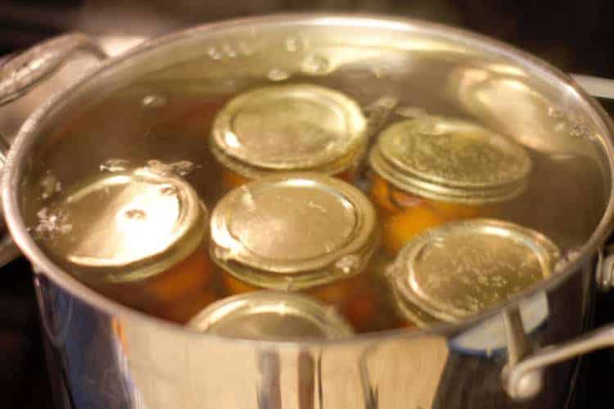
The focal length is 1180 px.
**Question:** Please report the distance between the lens and the gold metal lid located at x=294, y=231.
1: 96.3 cm
2: 50.7 cm
**Answer:** 2

**Question:** Tell me which of the surface at x=509, y=319 and the surface at x=176, y=154 sits nearer to the lens.
1: the surface at x=176, y=154
2: the surface at x=509, y=319
**Answer:** 2

**Question:** Tell me the distance from the viewpoint to the surface at x=197, y=37.
1: 29.0 cm
2: 60.8 cm
**Answer:** 2

**Question:** Judging from the image, how far is the surface at x=197, y=37 from the gold metal lid located at x=294, y=231?
1: 15.0 cm
2: 24.7 cm
3: 40.8 cm
**Answer:** 1

**Question:** So is the surface at x=587, y=203 further from the camera than 70 cm, would you say?
1: Yes
2: No
**Answer:** 2

